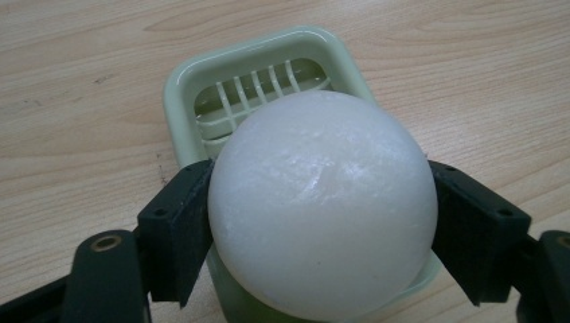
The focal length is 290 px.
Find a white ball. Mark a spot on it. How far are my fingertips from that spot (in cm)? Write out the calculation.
Where the fingertips would meet: at (311, 178), depth ≈ 11.2 cm
White ball: at (323, 202), depth ≈ 6.8 cm
Ahead = object depth - fingertip depth = 6.8 - 11.2 = -4.4 cm
Right of the fingertips ≈ -0.2 cm
Down from the fingertips ≈ 0.3 cm
Straight-line distance = √(ahead² + right² + down²) = √((-4.4)² + (-0.2)² + 0.3²) = 4.4 cm
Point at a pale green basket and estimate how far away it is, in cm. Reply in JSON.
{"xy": [222, 84], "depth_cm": 13.8}
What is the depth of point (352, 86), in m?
0.126
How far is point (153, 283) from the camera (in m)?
0.069
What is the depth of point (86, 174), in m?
0.143
